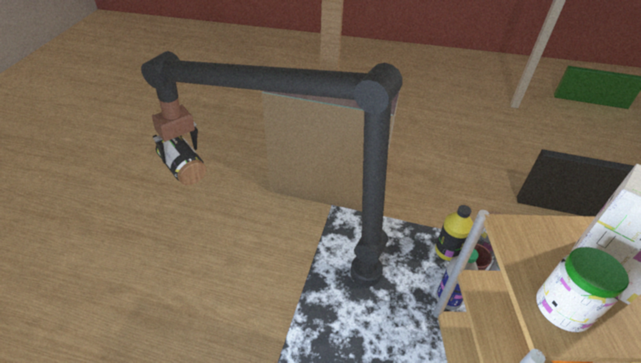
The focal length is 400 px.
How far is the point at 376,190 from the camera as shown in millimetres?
760

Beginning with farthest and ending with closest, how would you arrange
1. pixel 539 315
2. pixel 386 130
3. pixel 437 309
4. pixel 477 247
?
1. pixel 477 247
2. pixel 437 309
3. pixel 386 130
4. pixel 539 315

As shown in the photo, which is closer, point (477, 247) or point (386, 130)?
point (386, 130)

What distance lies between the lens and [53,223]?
2.06 metres

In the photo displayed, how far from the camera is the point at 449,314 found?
35.41 inches

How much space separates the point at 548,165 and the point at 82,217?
2407mm

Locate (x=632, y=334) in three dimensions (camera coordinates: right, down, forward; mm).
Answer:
(409, 201, 527)

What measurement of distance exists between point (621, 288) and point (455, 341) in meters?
0.45

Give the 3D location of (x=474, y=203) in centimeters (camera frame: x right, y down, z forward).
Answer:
(85.7, 12.4, 223.7)

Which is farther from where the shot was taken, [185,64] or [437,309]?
[437,309]

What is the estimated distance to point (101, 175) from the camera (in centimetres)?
232.1

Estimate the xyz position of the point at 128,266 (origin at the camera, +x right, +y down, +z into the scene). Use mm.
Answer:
(-904, 399, 1886)

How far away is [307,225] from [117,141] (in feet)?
4.53

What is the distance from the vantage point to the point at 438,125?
9.039 ft

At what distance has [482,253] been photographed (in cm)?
95.1

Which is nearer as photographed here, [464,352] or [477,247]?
[464,352]

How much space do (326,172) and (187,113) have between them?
3.736ft

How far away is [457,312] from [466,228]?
0.19m

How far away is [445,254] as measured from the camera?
1007 mm

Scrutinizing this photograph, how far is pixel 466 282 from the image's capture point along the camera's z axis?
76.8 cm

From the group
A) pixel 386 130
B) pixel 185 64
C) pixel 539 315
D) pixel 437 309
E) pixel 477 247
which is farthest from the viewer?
pixel 477 247

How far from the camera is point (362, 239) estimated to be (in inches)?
34.52

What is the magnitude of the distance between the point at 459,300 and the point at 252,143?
1901 millimetres
